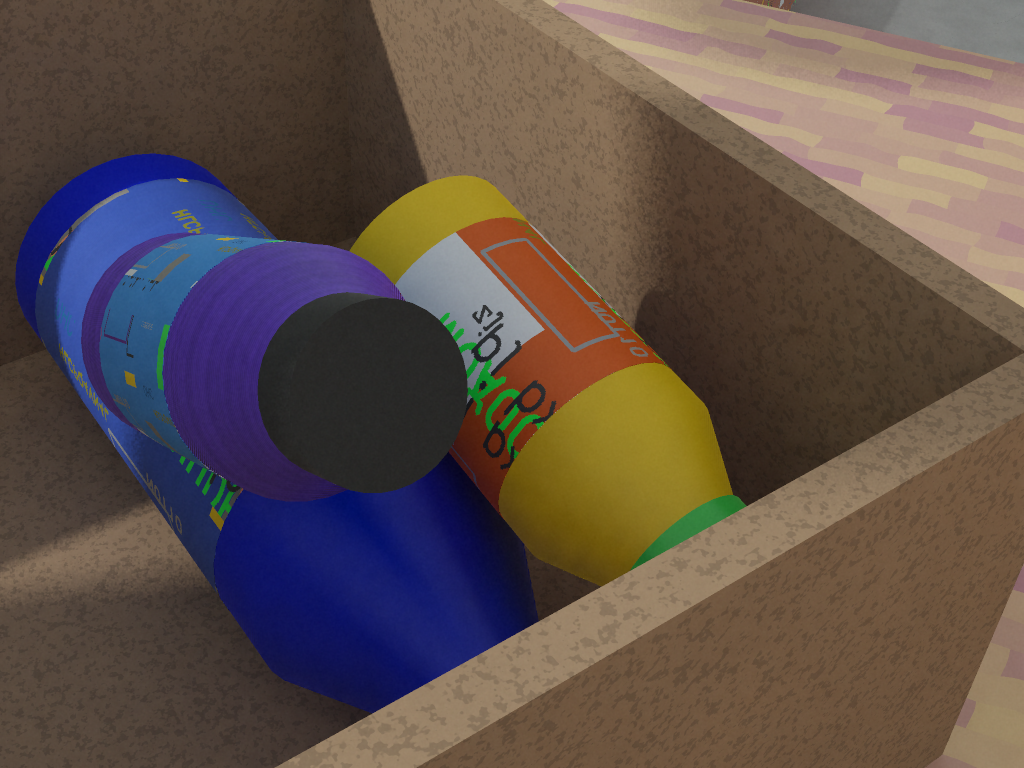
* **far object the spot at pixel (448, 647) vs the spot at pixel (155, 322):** the spot at pixel (448, 647)
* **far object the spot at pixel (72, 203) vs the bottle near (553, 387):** the spot at pixel (72, 203)
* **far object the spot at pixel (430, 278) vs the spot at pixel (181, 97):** the spot at pixel (181, 97)
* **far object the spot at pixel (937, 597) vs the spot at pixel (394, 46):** the spot at pixel (394, 46)
